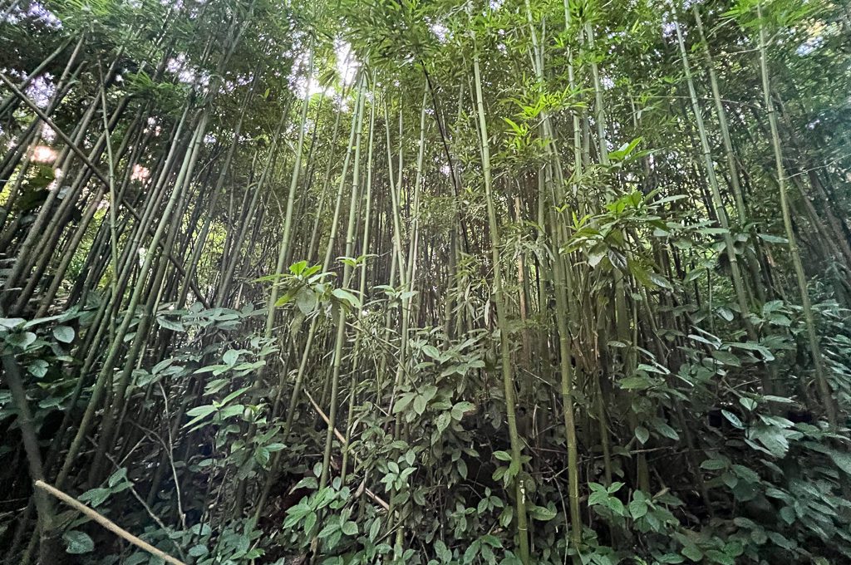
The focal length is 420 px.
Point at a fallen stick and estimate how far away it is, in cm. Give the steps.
Position in the image: (345, 444)
Edge pixels: (307, 390), (386, 509)
Size in pixels = √((386 − 307)² + (509 − 390)²) = 143 px
Actual size ≈ 105.0 cm
Distance from the camera = focal length × actual size / size in pixels = 420 × 105.0 / 143 = 308.4 cm
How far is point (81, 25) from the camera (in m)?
3.634
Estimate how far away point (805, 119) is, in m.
3.423
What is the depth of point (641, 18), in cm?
357.3
